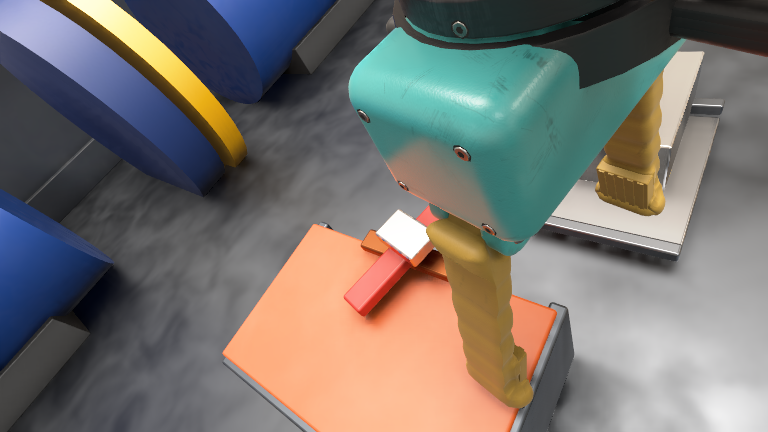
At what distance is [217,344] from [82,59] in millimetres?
326

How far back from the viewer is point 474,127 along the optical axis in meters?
0.070

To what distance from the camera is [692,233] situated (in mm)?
287

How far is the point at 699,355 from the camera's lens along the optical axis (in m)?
0.245

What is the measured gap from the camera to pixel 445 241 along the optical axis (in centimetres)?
11.6

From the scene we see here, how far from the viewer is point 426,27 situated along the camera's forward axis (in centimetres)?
8.4

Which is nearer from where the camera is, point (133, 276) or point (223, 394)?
point (223, 394)

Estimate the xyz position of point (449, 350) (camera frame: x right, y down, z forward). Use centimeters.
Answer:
(3.7, 7.6, 22.4)

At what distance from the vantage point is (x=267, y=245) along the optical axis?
1.527 feet

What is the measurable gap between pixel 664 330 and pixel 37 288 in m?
0.592

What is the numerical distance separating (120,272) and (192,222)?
12.3 centimetres

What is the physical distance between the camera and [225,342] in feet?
1.328

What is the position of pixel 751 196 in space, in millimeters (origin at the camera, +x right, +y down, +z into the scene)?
(265, -14, 286)

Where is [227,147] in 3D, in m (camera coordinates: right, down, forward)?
(-0.212, -0.093, 0.538)

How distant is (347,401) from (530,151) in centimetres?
20.3

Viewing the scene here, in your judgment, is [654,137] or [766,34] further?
[654,137]

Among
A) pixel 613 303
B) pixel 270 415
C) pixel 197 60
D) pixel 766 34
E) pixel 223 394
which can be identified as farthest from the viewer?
pixel 197 60

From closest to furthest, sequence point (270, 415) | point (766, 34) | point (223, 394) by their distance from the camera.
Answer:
point (766, 34)
point (270, 415)
point (223, 394)

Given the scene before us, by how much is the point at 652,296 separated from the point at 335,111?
44.6 centimetres

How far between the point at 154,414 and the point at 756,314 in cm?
49.5

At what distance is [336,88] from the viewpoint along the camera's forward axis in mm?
613

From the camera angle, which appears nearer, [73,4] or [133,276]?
[73,4]

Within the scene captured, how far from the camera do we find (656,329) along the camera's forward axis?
0.860ft
